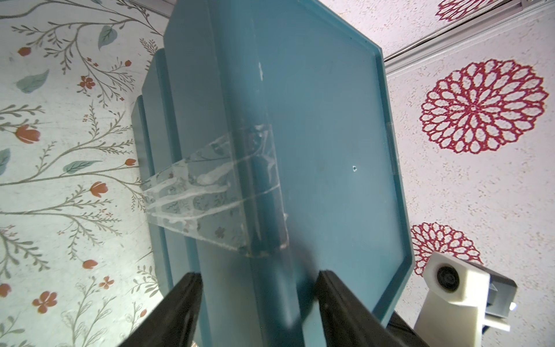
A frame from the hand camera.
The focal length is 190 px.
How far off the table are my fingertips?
204 mm
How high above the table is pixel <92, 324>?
0 mm
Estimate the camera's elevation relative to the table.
283 mm
